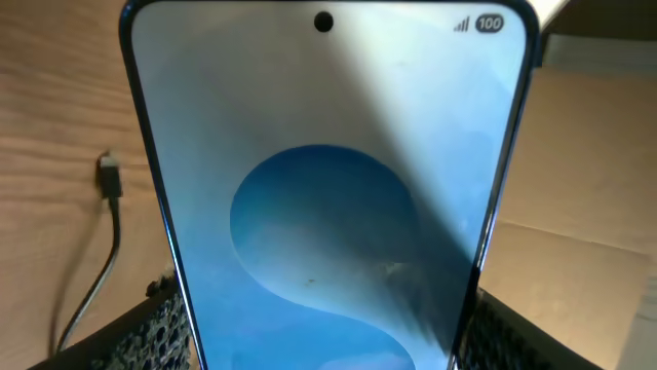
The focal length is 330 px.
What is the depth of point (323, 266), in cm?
8.3
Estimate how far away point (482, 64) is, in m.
0.06
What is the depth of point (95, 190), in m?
0.23
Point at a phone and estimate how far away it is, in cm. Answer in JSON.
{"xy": [330, 109], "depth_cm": 6.8}
